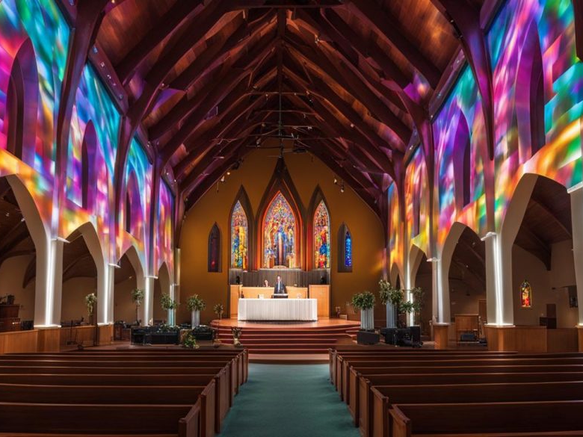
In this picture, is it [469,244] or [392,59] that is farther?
[469,244]

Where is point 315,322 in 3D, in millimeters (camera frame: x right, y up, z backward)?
(931, -4002, -21715)

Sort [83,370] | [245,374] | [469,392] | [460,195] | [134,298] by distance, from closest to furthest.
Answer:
[469,392] < [83,370] < [245,374] < [460,195] < [134,298]

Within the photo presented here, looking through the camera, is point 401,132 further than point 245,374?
Yes

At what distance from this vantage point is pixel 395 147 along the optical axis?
21.5 metres

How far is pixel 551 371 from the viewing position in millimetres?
5848

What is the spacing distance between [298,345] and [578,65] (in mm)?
11508

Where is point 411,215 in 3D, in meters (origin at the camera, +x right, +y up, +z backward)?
(4.26, 0.11, -20.12)

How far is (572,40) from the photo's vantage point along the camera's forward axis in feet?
28.1

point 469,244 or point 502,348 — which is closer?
point 502,348

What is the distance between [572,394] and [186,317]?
2326 centimetres

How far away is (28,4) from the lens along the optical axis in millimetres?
10012

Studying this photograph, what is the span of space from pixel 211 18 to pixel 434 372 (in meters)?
10.8

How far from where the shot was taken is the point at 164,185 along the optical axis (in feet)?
75.1

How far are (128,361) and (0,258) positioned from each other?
1436 centimetres

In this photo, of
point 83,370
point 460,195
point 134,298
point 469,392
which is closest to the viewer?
point 469,392

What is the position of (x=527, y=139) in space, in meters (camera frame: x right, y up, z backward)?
(4.32, 1.45, -10.41)

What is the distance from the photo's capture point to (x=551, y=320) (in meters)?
18.6

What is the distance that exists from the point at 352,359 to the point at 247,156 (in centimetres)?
2063

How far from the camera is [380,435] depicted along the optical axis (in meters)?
4.72

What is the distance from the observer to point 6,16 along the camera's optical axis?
363 inches

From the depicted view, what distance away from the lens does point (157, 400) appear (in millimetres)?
4675

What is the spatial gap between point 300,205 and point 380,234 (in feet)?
13.5
